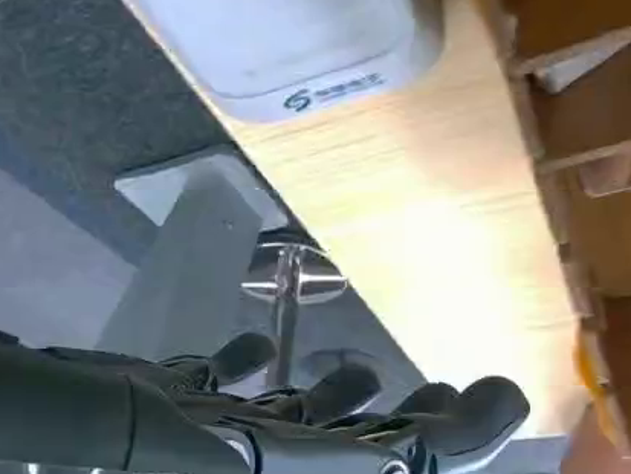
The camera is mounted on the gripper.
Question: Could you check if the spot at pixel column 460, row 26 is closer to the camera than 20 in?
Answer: Yes

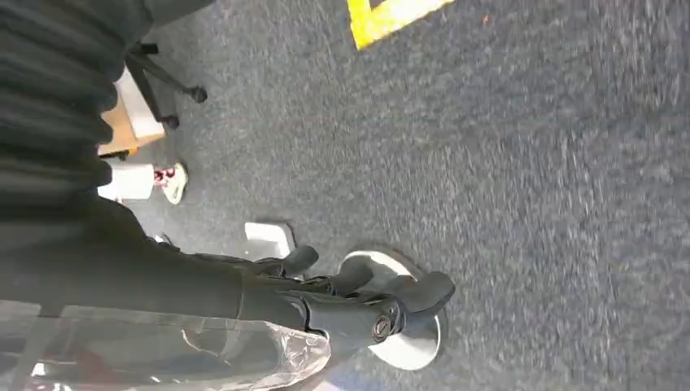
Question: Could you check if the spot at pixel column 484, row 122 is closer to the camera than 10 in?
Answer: No

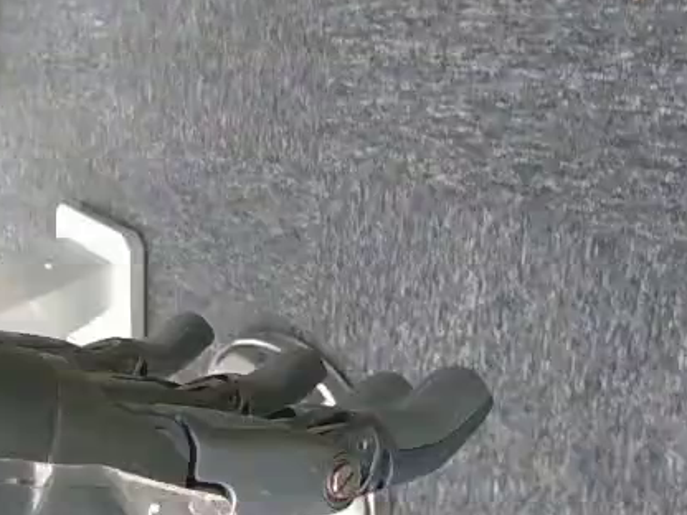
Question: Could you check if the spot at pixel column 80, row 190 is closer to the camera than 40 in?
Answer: No

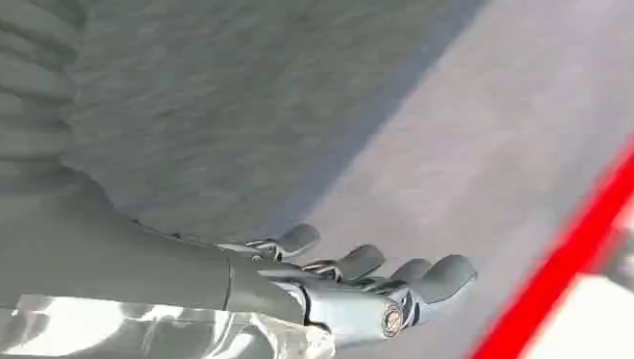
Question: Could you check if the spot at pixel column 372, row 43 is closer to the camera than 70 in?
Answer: Yes

